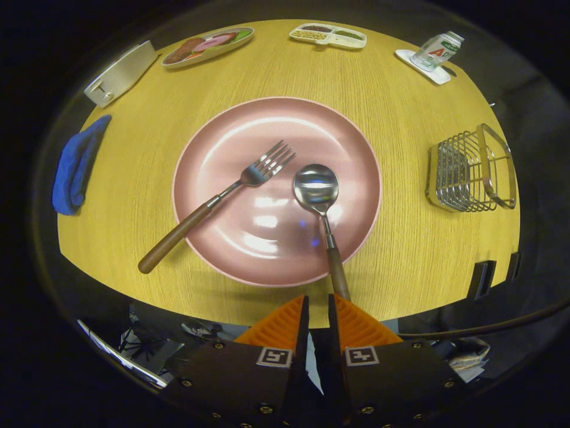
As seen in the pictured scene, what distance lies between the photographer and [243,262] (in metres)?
0.180

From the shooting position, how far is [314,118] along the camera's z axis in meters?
0.184

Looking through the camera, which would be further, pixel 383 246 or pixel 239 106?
pixel 383 246

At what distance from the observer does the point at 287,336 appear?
84 millimetres

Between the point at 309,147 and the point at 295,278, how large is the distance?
0.150 meters

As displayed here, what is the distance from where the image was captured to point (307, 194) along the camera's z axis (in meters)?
0.186

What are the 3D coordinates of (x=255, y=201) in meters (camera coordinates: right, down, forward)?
(-0.030, -0.015, 0.192)

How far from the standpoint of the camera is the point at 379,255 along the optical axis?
198 millimetres

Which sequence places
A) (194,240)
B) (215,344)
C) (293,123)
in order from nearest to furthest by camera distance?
(215,344) < (194,240) < (293,123)

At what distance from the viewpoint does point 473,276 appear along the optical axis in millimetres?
193

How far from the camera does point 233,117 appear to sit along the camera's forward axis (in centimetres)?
18.1

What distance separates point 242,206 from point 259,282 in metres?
0.084

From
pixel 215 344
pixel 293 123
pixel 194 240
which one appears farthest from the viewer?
pixel 293 123

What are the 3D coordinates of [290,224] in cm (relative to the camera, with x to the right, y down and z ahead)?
(0.5, 1.2, 19.1)

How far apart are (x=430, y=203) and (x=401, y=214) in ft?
0.180

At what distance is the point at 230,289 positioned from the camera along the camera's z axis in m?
0.192

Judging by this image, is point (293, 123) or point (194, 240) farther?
point (293, 123)

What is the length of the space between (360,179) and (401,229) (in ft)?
0.286

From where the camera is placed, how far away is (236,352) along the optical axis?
0.208ft

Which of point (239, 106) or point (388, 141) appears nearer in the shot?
point (239, 106)

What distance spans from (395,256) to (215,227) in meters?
0.203

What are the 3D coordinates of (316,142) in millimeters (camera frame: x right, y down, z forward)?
(31, -87, 191)

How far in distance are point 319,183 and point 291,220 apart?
5.0 centimetres
